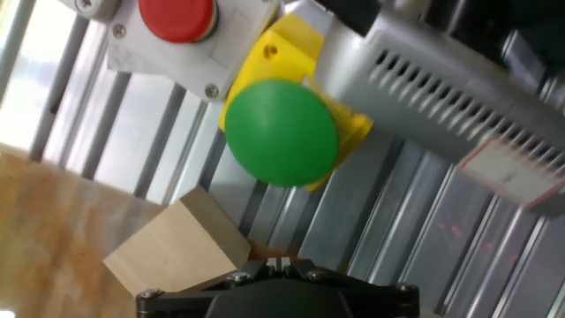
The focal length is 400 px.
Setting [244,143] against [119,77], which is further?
[119,77]

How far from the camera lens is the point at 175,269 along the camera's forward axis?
0.248 meters

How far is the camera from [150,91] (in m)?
0.300

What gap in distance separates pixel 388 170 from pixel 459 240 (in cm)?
7.5

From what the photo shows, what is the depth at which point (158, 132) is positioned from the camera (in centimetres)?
30.3

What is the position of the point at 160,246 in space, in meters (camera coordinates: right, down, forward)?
(-0.077, 0.057, 0.248)

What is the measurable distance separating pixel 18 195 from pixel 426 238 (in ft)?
1.028

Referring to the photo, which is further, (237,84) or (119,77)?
(119,77)

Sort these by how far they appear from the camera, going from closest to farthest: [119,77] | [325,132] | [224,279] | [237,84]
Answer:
[224,279] → [325,132] → [237,84] → [119,77]

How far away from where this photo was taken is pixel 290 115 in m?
0.197

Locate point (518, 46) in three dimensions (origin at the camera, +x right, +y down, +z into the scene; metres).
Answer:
(0.170, -0.079, 0.291)

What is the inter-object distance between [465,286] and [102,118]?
303mm

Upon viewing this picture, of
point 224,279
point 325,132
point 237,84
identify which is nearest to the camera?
point 224,279

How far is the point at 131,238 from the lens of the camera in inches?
9.79

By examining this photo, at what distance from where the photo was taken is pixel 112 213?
0.306m

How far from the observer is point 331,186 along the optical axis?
0.993ft

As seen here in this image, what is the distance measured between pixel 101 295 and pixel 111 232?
0.050m

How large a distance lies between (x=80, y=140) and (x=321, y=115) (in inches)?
8.04

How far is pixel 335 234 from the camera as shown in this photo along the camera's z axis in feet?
0.999

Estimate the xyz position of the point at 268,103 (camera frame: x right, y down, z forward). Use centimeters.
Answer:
(-0.8, -2.6, 19.8)

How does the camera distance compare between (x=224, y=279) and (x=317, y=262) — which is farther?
(x=317, y=262)

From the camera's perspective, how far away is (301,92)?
0.639 feet

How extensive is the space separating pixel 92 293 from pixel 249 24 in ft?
0.773
